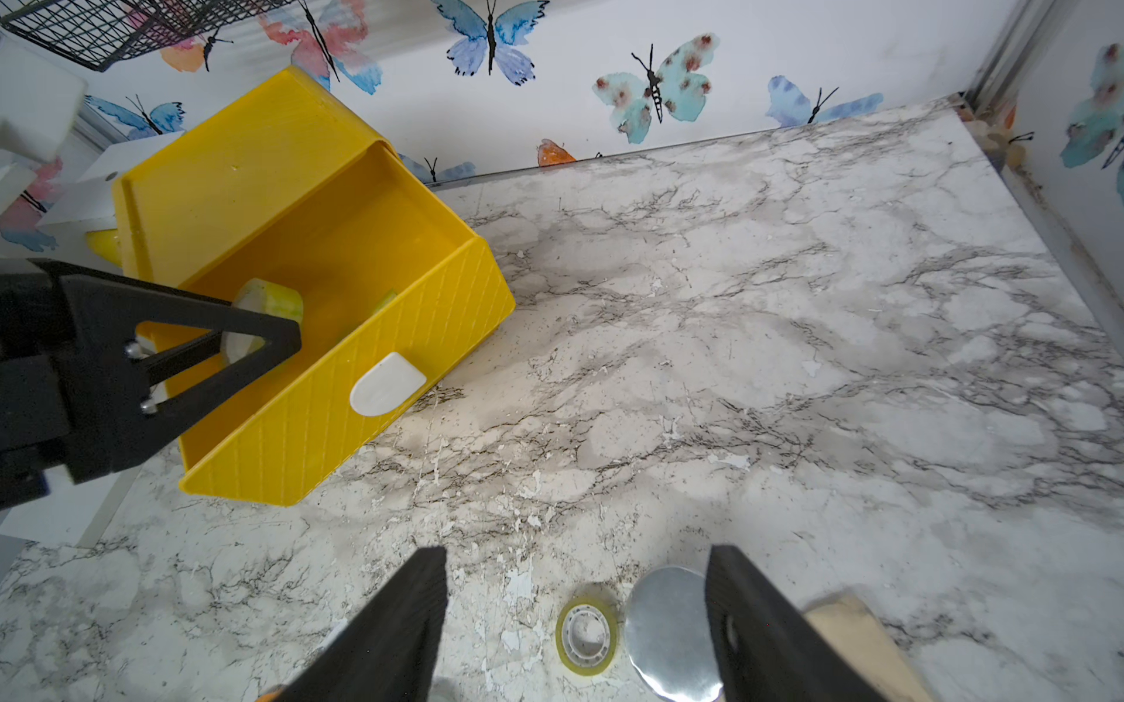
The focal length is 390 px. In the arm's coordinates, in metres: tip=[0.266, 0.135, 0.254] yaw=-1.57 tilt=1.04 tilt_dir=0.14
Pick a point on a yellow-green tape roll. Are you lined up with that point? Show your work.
Yellow-green tape roll: pixel (587, 637)
Spot straight below the gripper: (630, 597)
Error right in the picture ≈ -0.041 m
Error up in the picture ≈ -0.022 m
Picture right, in the arm's axes = (cos(yaw), sin(yaw)) = (cos(-1.57), sin(-1.57)) = (0.001, -1.000)
Picture up, in the arm's axes = (-sin(yaw), cos(yaw)) = (1.000, 0.001)
Move = error right * picture right + error up * picture up = -0.041 * (0.001, -1.000) + (-0.022) * (1.000, 0.001) = (-0.022, 0.041) m
Goal = tip + move = (0.266, 0.135) + (-0.022, 0.041) = (0.244, 0.176) m
Distance to move = sqrt((-0.022)^2 + 0.041^2) = 0.047 m
Lined up (within 0.02 m)? 0.047 >= 0.02, so no
